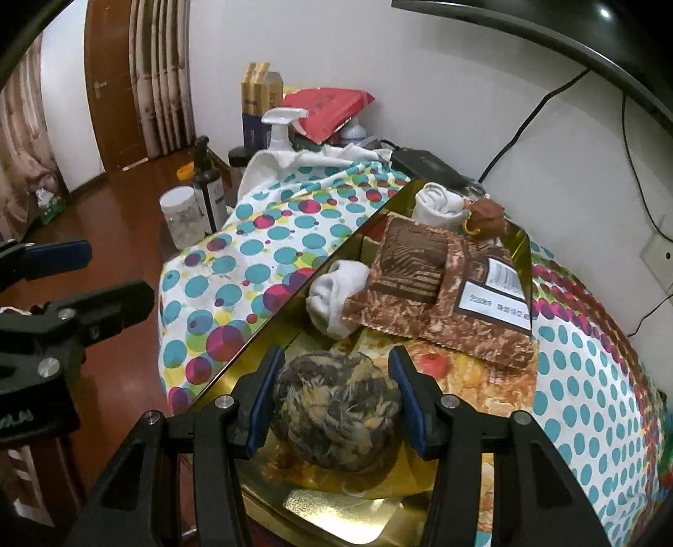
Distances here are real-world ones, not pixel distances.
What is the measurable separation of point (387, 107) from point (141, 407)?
115.0 cm

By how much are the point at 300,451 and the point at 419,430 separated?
0.042 m

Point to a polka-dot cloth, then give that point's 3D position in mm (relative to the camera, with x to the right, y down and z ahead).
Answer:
[260,260], at (-72, -25, 241)

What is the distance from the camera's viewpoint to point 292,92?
0.489 meters

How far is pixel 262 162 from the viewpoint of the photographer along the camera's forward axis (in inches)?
14.02

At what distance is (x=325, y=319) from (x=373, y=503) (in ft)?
0.411

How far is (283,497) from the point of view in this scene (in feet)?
0.384

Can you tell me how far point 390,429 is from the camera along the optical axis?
0.272ft

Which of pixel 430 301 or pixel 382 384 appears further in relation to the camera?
pixel 430 301

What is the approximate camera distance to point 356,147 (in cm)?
37.5

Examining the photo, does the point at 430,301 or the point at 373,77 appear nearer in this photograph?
the point at 430,301

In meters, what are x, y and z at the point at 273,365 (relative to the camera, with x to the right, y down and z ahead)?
(-0.025, 0.032, 0.100)

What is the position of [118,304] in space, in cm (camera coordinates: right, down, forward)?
(-8.6, 0.7, 7.5)

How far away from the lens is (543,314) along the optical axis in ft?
0.758

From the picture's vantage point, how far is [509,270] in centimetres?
12.9

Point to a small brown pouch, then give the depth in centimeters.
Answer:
[485, 217], 19.4 centimeters

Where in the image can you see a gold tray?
[332, 515]

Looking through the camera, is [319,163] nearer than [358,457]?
No

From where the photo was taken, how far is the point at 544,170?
0.898ft

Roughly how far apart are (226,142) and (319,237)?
4.946ft
